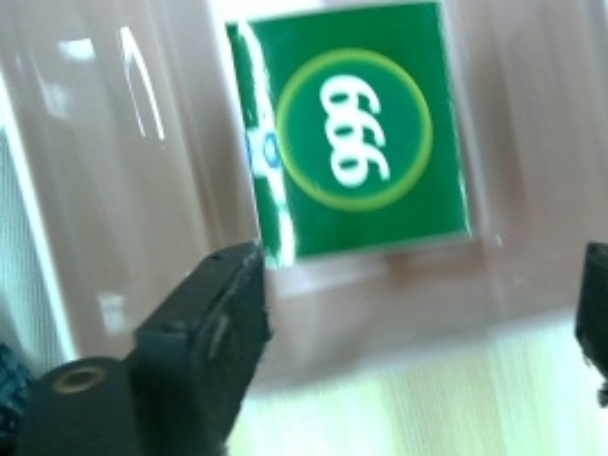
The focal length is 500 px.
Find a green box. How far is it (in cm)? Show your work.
Pixel: (343, 69)
Endpoints: (332, 11), (371, 246)
Size in the image = √((371 − 332)² + (246 − 11)²) = 238 px
Physical size ≈ 7.2 cm
Distance = focal length × physical size / size in the image = 500 × 7.2 / 238 = 15.1 cm
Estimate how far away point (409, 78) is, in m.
0.151
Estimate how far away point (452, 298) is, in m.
0.261
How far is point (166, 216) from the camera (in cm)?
24.8
